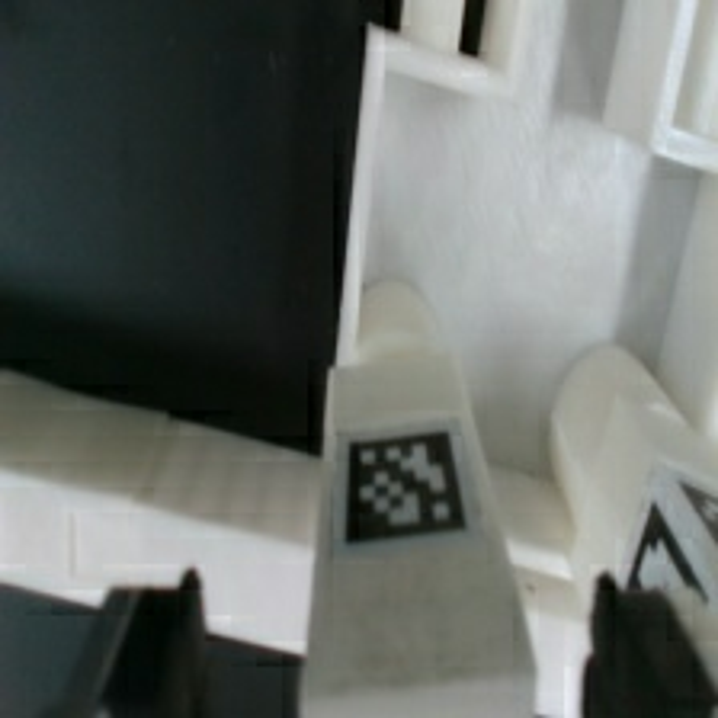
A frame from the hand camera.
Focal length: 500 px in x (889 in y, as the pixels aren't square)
[request] which one is more distant the surface at (100, 318) or the surface at (350, 626)
[reply] the surface at (100, 318)
[request] Compute the depth of the surface at (142, 296) in camera coordinates. [m]
[reply] 0.152 m
[request] What's the z-distance of the surface at (27, 395) from the camera? [m]
[reply] 0.151 m
[request] I'd like the distance from the camera to the surface at (36, 578). [m]
[reply] 0.136 m
[request] If I'm looking through this camera, how far away is the surface at (8, 245)? [m]
[reply] 0.148 m
[request] What's the camera's distance to the surface at (431, 165)? [m]
[reply] 0.142 m
[request] how far apart the surface at (36, 578) and the surface at (100, 318)
[m]
[reply] 0.044 m
